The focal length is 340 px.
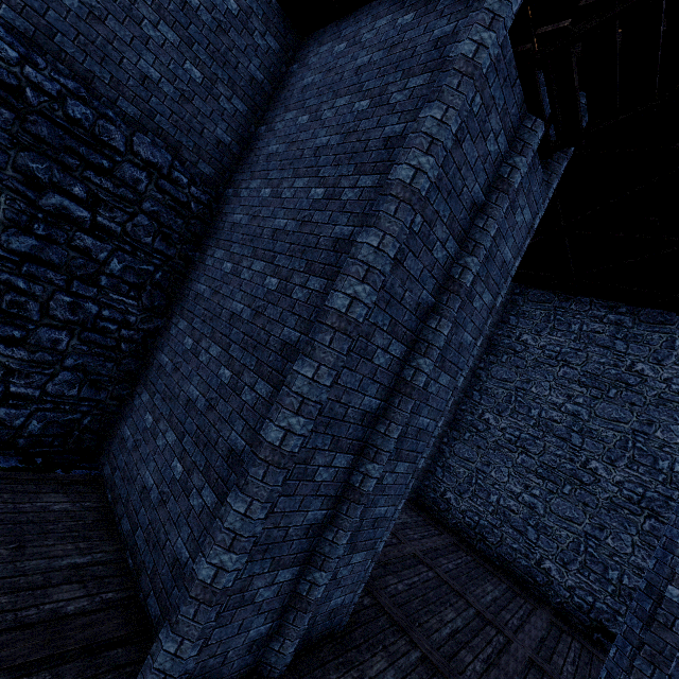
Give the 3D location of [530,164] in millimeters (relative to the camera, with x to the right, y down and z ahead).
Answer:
(2842, -2590, 5039)

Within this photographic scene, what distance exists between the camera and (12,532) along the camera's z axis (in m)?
4.46

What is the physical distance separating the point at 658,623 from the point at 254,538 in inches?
243

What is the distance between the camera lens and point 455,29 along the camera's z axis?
435 centimetres

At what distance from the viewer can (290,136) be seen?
6.23 meters

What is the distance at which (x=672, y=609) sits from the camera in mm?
4977

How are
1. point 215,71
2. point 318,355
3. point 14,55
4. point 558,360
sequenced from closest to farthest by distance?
1. point 318,355
2. point 14,55
3. point 215,71
4. point 558,360

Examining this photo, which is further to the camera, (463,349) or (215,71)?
(215,71)

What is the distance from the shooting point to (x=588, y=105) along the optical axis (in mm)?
4660

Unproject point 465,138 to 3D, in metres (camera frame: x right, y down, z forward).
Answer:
(1.41, -2.26, 3.81)

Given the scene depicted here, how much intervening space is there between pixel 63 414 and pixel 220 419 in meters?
3.62

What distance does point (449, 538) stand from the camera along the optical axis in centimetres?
1155

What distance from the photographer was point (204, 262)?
21.9ft

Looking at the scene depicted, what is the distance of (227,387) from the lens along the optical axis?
479cm

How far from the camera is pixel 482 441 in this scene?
42.7 ft

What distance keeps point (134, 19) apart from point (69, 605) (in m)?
8.51

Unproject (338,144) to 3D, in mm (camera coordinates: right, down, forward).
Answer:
(-8, -2939, 5125)

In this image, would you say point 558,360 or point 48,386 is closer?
point 48,386

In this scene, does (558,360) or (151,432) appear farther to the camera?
(558,360)

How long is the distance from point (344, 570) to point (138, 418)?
14.3 feet

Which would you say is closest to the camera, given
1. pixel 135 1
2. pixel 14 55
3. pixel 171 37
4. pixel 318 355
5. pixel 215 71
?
pixel 318 355

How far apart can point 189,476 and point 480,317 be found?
492cm

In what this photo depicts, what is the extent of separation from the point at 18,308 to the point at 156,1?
5547mm
